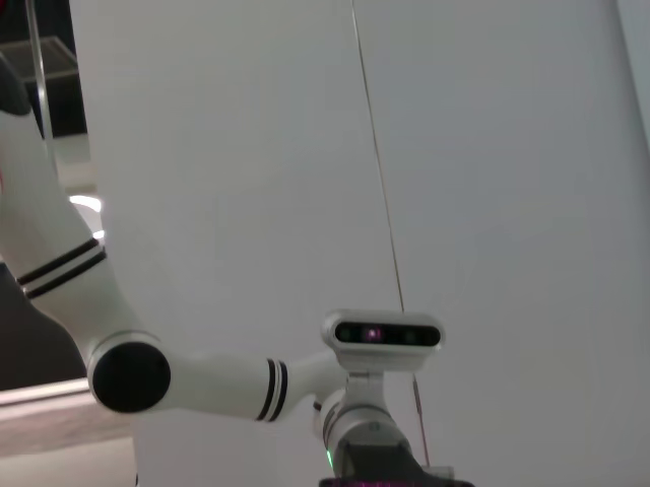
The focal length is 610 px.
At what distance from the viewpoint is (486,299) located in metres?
0.843

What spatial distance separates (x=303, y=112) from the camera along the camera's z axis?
2.766 ft

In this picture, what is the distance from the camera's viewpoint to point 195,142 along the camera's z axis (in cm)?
83.8

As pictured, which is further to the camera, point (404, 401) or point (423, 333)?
point (404, 401)

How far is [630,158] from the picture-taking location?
85.8 cm

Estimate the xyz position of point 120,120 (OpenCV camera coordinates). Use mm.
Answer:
(-286, -169, 838)

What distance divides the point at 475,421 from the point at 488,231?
258 millimetres

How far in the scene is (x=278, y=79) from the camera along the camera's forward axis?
2.771ft

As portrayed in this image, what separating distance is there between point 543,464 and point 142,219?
2.067ft

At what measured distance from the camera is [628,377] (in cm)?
84.1

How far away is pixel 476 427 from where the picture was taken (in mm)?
833

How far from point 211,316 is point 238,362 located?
0.891ft

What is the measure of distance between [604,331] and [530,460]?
0.201 meters

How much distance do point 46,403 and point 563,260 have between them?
414.8 centimetres

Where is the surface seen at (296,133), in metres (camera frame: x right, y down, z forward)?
(-0.049, -0.153, 0.841)

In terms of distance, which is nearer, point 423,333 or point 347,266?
point 423,333

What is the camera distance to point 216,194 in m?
0.835

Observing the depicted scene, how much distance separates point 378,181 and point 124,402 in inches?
18.27

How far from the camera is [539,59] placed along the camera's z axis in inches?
33.84

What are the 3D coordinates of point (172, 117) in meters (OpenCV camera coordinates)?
(-0.217, -0.174, 0.839)
